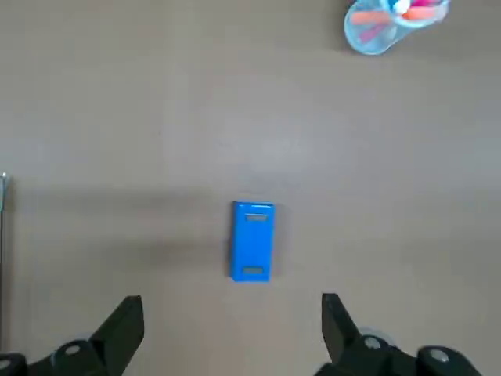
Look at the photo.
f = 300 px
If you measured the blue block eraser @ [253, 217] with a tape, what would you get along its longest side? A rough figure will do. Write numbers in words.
four inches
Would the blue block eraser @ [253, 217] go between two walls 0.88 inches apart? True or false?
false
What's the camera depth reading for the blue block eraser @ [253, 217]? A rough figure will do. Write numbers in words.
sixteen inches
